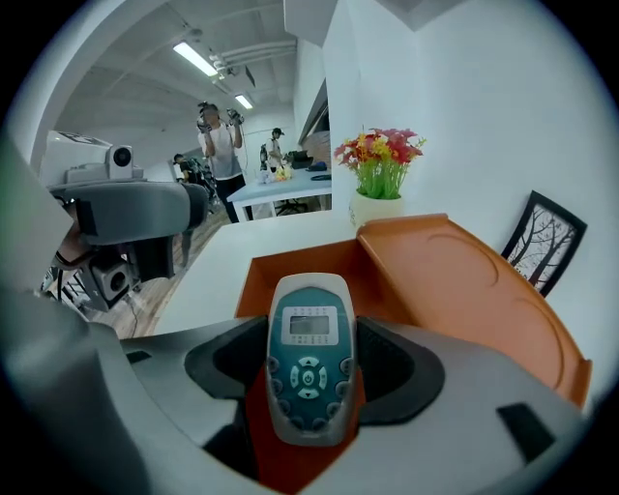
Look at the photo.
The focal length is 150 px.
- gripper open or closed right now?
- closed on an object
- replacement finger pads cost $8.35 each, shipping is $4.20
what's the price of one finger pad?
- One finger pad costs $8.35.
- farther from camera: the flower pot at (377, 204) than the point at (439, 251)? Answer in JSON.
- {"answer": true}
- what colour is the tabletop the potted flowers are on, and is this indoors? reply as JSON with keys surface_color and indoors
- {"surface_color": "white", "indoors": true}
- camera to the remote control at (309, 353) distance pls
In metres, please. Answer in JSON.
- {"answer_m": 0.072}
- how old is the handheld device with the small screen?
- I can't tell its age from the photo.
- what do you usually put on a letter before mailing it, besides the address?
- a postage stamp
